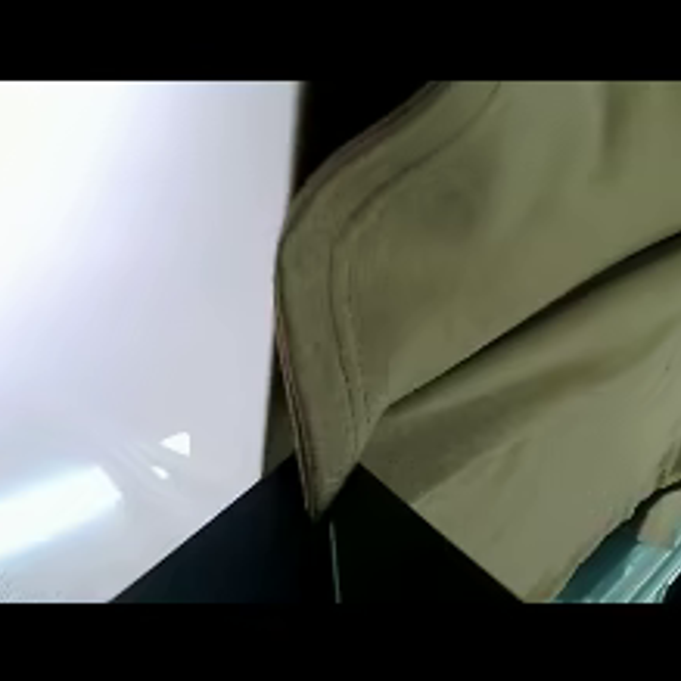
Estimate depth: the spot at 181,191. Use millimetres. Tell me briefly.
145 mm from the camera.

Estimate depth: the spot at 200,138. Use millimetres. Tell me briefly.
143 mm from the camera.

Estimate depth: the spot at 48,293. Use millimetres. Tell me briefly.
138 mm from the camera.

Estimate depth: the spot at 23,489. Use millimetres. Tell me briefly.
167 mm from the camera.

Estimate depth: the spot at 97,175. Use millimetres. Tell me briefly.
132 mm from the camera.

